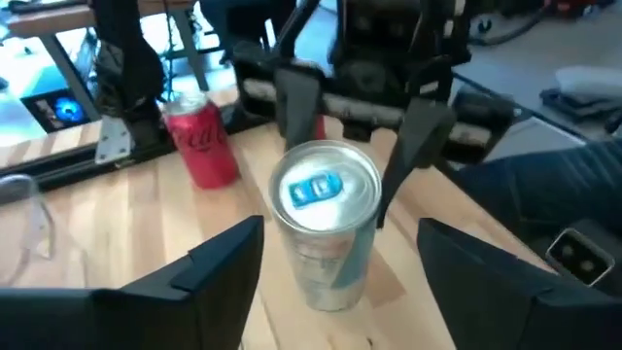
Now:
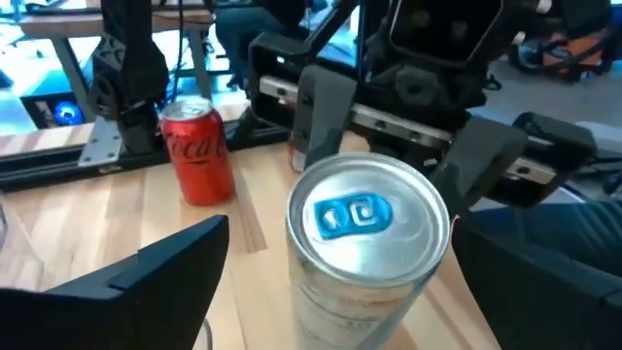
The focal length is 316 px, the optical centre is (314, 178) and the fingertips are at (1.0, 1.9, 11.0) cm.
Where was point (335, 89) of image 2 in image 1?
[302, 87]
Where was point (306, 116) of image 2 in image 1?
[283, 111]
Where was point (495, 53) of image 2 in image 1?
[431, 43]
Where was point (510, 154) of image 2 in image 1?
[445, 128]
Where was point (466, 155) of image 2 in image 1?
[411, 131]
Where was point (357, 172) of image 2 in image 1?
[316, 157]
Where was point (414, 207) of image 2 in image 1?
[358, 177]
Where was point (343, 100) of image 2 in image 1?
[310, 96]
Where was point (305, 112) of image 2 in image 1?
[282, 108]
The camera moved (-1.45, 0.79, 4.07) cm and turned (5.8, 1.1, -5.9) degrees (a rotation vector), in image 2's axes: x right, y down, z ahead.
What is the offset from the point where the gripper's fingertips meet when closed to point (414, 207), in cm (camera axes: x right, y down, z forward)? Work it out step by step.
In image 1: (358, 177)
Lens distortion: small
With the camera's turn undone = (358, 177) rotated by (-5.8, -1.1, 5.9) degrees = (350, 213)
Shift in x = 350 - 414 = -64 px
Pixels from centre = 350 - 314 = 36 px
Depth = (focal length · move right - pixels from centre · move ahead) / shift = (316 · (-1.45) - 36 · 4.07) / (-64) = (-458.2 - 146.52) / (-64) = -604.72 / (-64) = 9.4 cm
Right of the camera = (x - centre x) · depth / focal length = (414 - 314) · 9.4 / 316 = 3.0 cm
Down from the camera = (y - centre y) · depth / focal length = (207 - 178) · 9.4 / 316 = 0.9 cm
From the fingertips = (right, down, depth) - fingertips = (3.0, 0.9, 9.4) - (1.0, 1.9, 11.0) = (2.0, -1.0, -1.6) cm
Is that point where the fingertips would close? maybe
